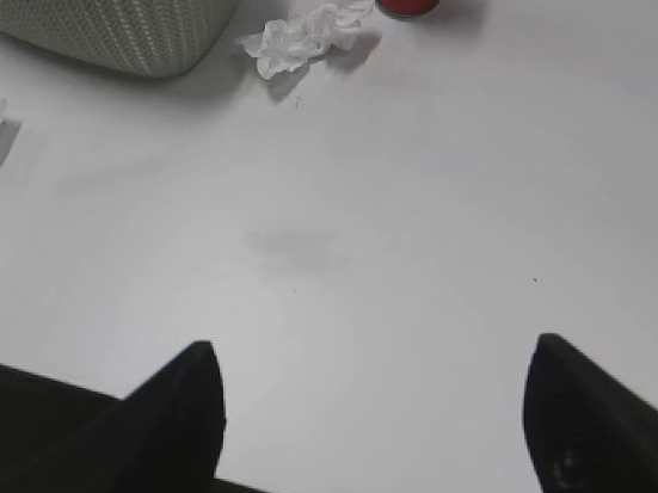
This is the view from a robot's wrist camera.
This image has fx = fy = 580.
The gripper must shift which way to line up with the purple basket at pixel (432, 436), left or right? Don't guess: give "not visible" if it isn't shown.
not visible
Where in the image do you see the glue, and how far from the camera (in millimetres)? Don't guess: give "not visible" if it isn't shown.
not visible
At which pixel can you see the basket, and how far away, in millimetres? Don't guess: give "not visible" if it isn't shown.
(131, 30), 346 mm
